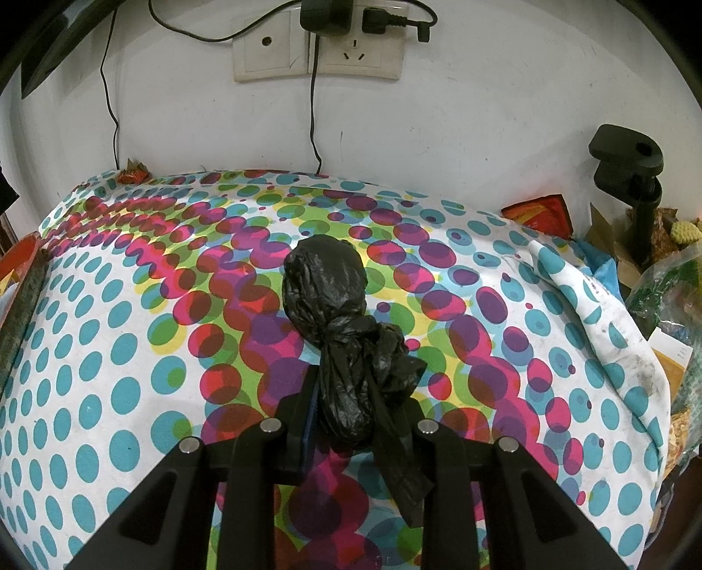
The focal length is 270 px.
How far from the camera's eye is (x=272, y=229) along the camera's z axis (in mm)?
202

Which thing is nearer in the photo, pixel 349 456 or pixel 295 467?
pixel 295 467

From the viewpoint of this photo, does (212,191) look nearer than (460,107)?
No

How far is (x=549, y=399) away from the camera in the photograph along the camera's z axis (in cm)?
11.5

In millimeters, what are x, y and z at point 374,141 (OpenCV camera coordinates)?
(25, -154, 229)

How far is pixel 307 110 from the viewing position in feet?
0.70

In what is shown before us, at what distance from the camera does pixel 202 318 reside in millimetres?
143

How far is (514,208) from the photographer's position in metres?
0.24

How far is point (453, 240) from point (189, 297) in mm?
203

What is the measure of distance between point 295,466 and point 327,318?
66 mm

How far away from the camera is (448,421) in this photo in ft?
0.36

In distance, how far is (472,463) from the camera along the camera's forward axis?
0.206ft

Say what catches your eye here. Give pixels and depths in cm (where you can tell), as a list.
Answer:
- polka-dot tabletop [109,394]
- black plastic bag [324,280]: 11.7 cm

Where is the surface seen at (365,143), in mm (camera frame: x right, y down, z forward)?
(15, -154, 232)

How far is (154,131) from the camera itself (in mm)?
245

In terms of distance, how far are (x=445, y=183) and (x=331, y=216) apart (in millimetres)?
127

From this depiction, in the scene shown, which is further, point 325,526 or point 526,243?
point 526,243

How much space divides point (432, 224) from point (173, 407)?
231mm
